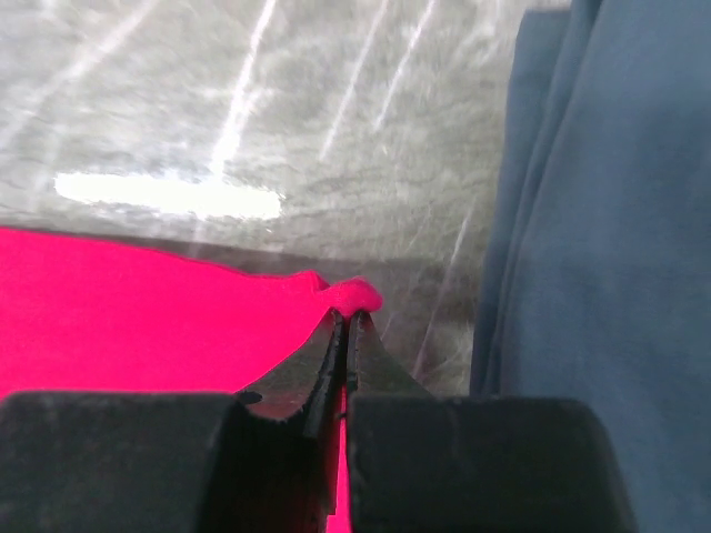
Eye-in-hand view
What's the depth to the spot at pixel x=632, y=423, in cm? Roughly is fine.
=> 13 cm.
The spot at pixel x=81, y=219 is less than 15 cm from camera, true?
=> No.
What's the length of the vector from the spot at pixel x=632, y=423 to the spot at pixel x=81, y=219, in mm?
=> 233 mm.
